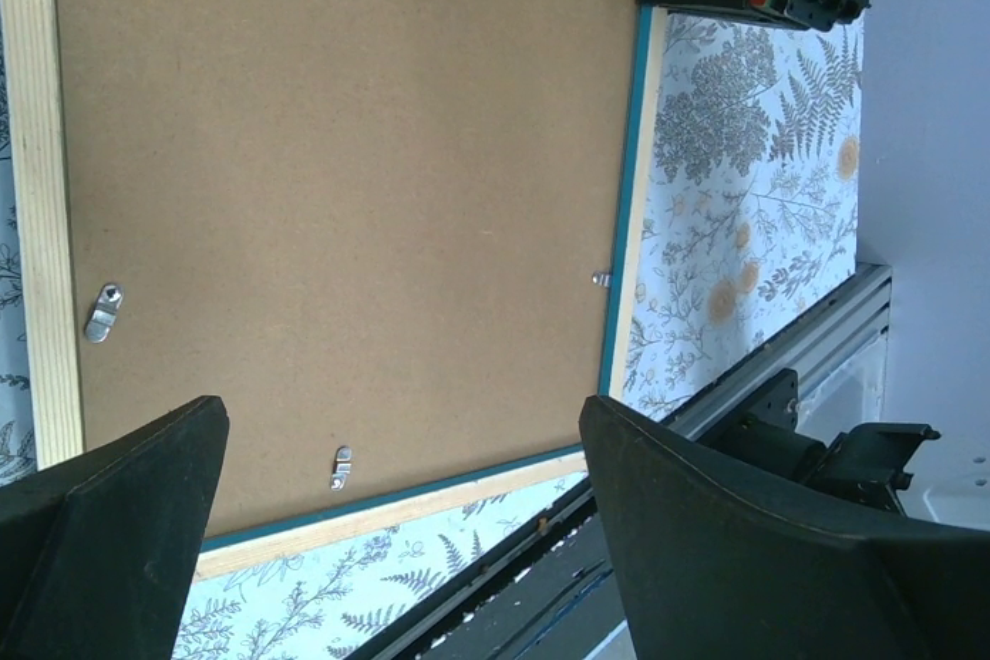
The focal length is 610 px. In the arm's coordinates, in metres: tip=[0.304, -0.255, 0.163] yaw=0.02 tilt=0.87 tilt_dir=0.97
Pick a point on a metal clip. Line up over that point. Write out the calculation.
Metal clip: at (108, 300)
Going straight down, the gripper lands at: (220, 310)
Error right in the picture ≈ -0.045 m
Error up in the picture ≈ 0.009 m
Picture right, in the arm's axes = (cos(yaw), sin(yaw)) = (cos(0.02), sin(0.02)) = (1.000, 0.020)
Picture up, in the arm's axes = (-sin(yaw), cos(yaw)) = (-0.020, 1.000)
Move = error right * picture right + error up * picture up = -0.045 * (1.000, 0.020) + 0.009 * (-0.020, 1.000) = (-0.045, 0.008) m
Goal = tip + move = (0.304, -0.255) + (-0.045, 0.008) = (0.259, -0.247) m
Distance to move = sqrt((-0.045)^2 + 0.008^2) = 0.046 m
Lined up before moving (within 0.02 m)? 0.046 >= 0.02, so no
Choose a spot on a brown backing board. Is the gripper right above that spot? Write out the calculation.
Brown backing board: at (343, 137)
Going straight down, the gripper lands at: (220, 310)
Error right in the picture ≈ 0.061 m
Error up in the picture ≈ 0.077 m
Picture right, in the arm's axes = (cos(yaw), sin(yaw)) = (cos(0.02), sin(0.02)) = (1.000, 0.020)
Picture up, in the arm's axes = (-sin(yaw), cos(yaw)) = (-0.020, 1.000)
Move = error right * picture right + error up * picture up = 0.061 * (1.000, 0.020) + 0.077 * (-0.020, 1.000) = (0.059, 0.078) m
Goal = tip + move = (0.304, -0.255) + (0.059, 0.078) = (0.363, -0.177) m
Distance to move = sqrt(0.059^2 + 0.078^2) = 0.098 m
Lined up (within 0.02 m)? 0.098 >= 0.02, so no
